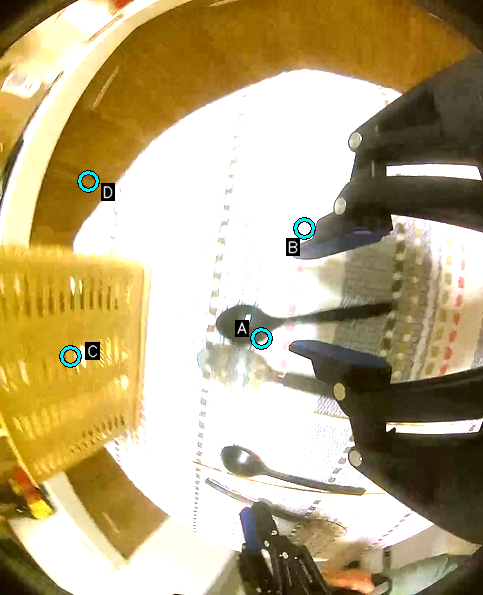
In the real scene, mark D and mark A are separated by 0.389 metres, point to point.
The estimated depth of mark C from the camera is 0.120 metres.
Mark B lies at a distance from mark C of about 0.182 metres.
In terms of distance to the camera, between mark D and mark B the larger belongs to mark D.
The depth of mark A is 0.158 metres.
